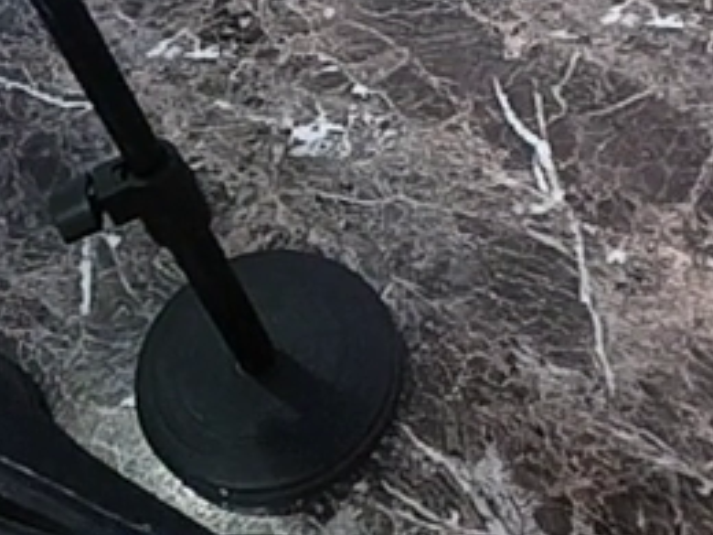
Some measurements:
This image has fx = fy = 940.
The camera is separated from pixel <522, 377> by 382mm.
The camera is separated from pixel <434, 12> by 491mm.
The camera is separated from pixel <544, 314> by 395mm.
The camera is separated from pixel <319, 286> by 398mm.
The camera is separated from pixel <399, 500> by 364mm.
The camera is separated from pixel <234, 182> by 455mm.
